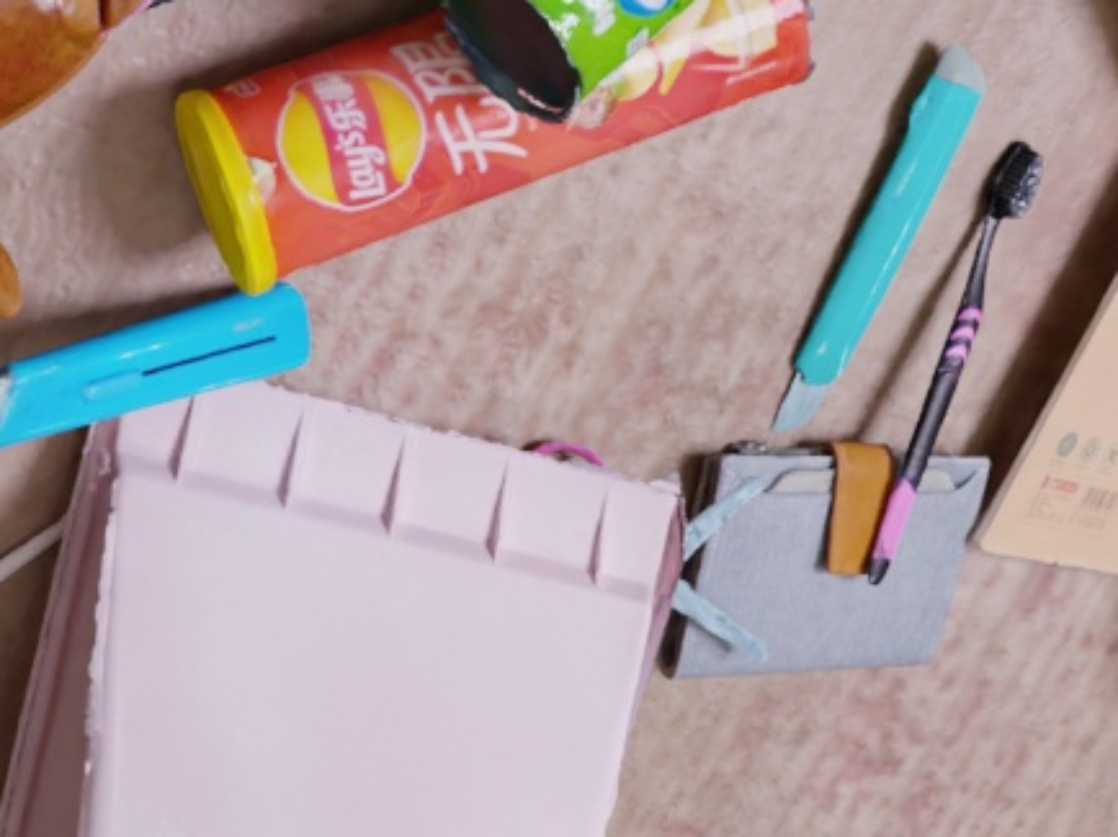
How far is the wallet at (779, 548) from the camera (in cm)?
96.8
